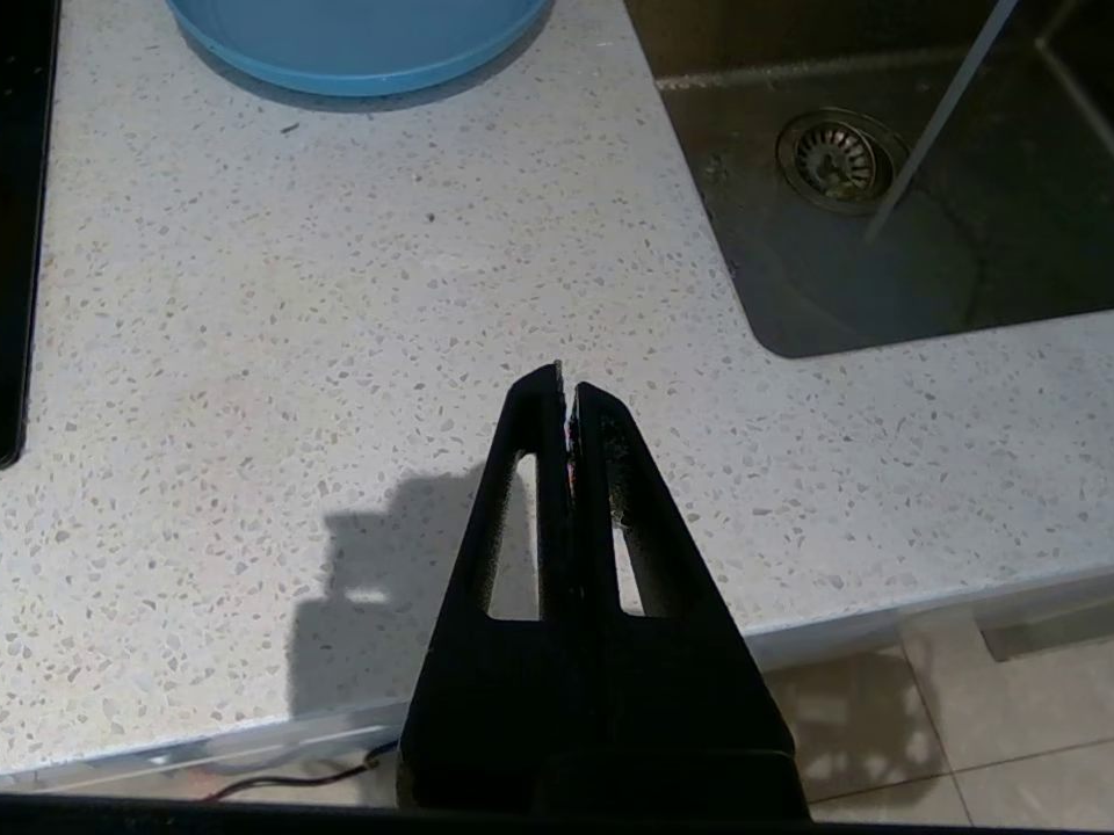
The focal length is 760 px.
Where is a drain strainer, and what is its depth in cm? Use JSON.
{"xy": [843, 154], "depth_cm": 61.7}
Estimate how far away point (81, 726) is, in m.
0.231
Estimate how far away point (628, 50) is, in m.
0.369
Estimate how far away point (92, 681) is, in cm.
23.7
